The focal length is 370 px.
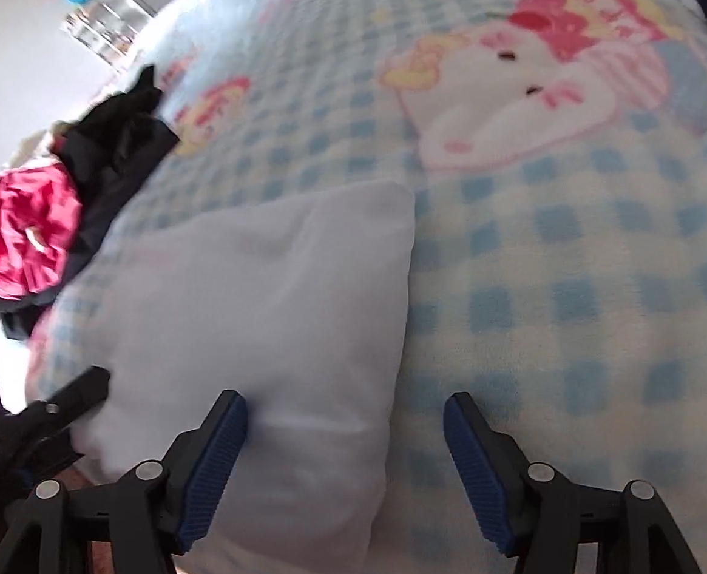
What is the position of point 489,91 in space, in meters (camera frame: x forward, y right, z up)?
(0.177, 0.076, 0.109)

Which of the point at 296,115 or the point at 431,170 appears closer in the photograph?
the point at 431,170

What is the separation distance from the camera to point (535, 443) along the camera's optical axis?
9.6 centimetres

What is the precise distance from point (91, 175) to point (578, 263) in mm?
513

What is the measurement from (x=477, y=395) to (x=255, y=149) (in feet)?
0.714

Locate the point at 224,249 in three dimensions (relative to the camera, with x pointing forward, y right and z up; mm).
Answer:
(166, -60, 18)

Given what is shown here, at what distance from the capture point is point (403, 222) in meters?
0.144

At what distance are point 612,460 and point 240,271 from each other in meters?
0.158

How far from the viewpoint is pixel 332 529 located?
0.102m

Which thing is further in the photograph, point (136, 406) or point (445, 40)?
point (445, 40)

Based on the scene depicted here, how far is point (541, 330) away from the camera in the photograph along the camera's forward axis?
107mm

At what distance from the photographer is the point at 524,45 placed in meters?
0.180

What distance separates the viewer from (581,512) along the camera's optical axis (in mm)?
60

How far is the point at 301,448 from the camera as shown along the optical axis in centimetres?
11.3

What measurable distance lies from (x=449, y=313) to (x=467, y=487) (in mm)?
63

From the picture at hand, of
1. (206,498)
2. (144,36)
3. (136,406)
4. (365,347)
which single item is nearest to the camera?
(206,498)

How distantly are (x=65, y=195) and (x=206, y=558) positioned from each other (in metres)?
0.434

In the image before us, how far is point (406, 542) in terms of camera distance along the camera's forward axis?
0.112m

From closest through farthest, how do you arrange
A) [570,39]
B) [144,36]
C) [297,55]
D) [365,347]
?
[365,347]
[570,39]
[297,55]
[144,36]

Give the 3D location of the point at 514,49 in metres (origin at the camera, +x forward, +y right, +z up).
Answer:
(0.183, 0.101, 0.149)

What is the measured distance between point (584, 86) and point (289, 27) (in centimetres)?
36.5

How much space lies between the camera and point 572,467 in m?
0.088

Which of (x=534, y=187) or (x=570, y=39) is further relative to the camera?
(x=570, y=39)
